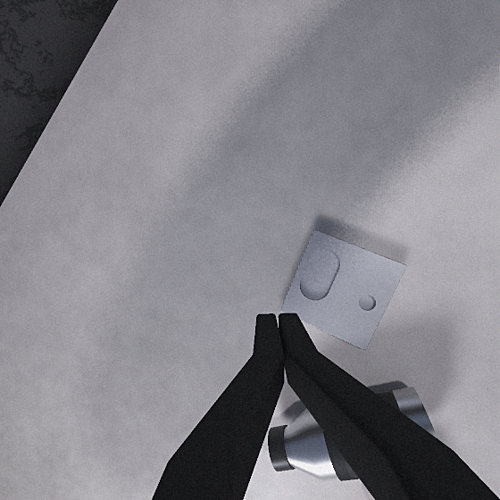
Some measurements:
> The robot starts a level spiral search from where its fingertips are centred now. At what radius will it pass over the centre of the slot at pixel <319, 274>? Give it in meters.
0.014
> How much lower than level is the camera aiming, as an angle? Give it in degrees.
74
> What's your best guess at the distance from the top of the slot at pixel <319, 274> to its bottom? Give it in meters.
0.004
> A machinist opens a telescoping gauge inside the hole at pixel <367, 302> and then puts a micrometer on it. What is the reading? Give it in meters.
0.013
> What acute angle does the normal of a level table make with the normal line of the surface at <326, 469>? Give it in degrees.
5
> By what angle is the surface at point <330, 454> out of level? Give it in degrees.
16
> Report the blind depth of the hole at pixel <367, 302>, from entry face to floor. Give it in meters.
0.004
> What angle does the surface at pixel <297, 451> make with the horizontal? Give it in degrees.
36
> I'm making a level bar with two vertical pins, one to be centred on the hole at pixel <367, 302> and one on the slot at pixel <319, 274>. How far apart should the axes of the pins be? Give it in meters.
0.042
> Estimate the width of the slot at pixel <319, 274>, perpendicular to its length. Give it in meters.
0.024
